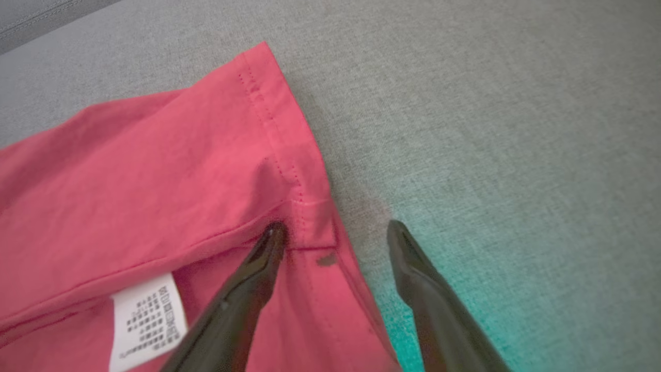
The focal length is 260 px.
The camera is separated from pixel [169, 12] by 19 cm.
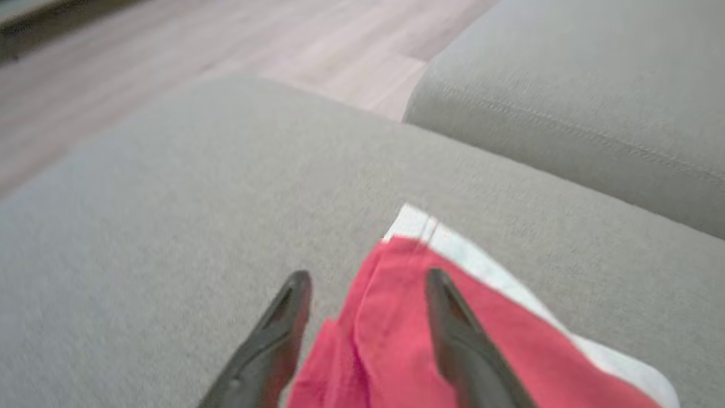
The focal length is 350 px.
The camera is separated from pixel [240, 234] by 30 cm.
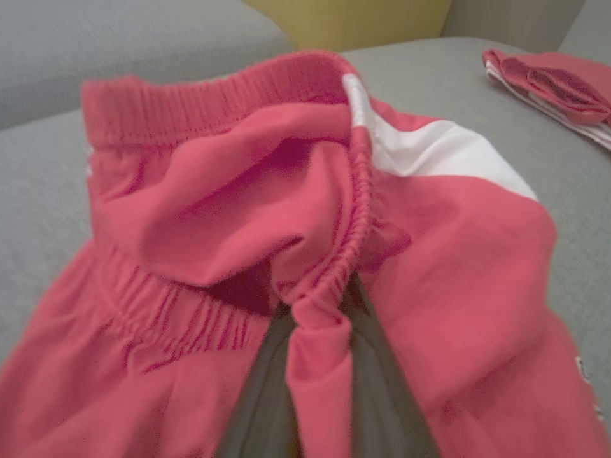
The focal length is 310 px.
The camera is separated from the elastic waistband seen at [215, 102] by 11 cm.
